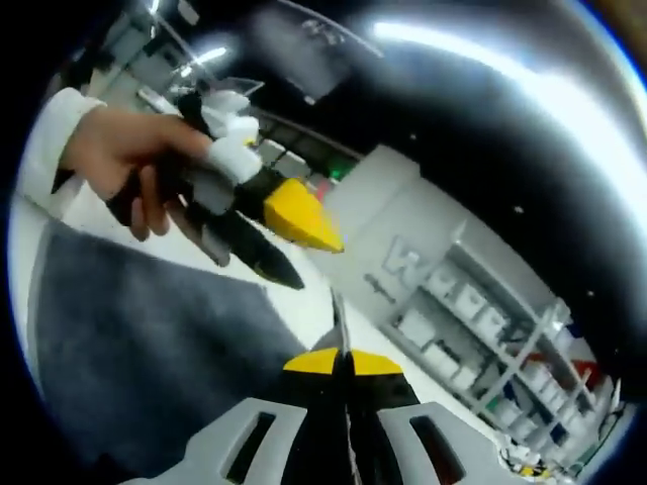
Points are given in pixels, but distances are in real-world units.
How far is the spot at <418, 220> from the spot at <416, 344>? 1.51 m.
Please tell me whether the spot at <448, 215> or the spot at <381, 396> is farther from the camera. The spot at <448, 215>.
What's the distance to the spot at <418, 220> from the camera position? 2.60 m.
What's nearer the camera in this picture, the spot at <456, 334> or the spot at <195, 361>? The spot at <195, 361>.
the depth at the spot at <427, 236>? 2.53 m.
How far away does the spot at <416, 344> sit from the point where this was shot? 2.04 m.
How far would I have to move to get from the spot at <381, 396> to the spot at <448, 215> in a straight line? 2.89 m.
